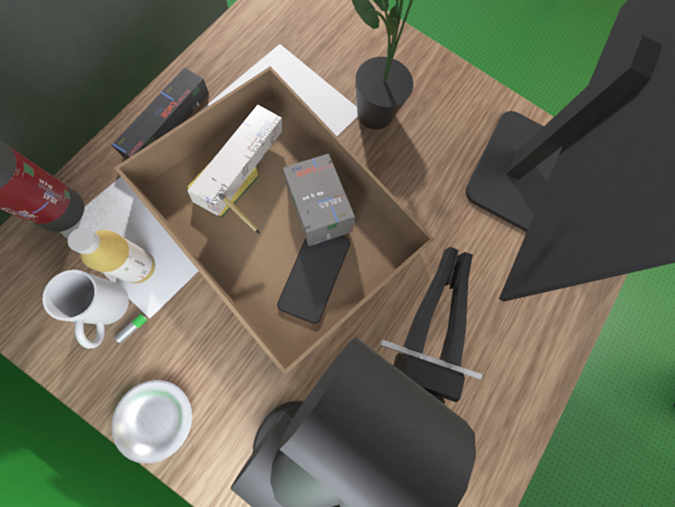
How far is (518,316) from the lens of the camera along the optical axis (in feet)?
2.071

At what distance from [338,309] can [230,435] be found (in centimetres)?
24.7

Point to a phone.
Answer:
(313,279)

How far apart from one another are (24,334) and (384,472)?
607 millimetres

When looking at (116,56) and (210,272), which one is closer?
(210,272)

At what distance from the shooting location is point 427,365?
36.9 centimetres

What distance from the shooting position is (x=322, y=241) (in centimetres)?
61.3

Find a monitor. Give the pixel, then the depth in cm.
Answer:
[596,166], 43.8 cm

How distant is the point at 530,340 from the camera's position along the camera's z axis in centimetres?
62.3

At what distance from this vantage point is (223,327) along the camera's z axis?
585 millimetres

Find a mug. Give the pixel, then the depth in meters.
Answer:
[77, 298], 0.554 meters

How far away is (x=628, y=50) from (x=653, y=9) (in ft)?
0.449

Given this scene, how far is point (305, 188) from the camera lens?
58.1 centimetres

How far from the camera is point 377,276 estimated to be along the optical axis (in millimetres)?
624

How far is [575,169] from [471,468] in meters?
0.427

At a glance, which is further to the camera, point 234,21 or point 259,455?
point 234,21

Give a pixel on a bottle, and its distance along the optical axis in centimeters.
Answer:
(112,254), 48.0 centimeters

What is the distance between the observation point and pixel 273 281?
23.87 inches

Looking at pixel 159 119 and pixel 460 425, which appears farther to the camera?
pixel 159 119

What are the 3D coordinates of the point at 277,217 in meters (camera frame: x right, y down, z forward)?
(-0.104, -0.062, 0.634)

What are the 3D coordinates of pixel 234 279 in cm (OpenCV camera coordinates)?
(-16.9, 4.2, 60.2)
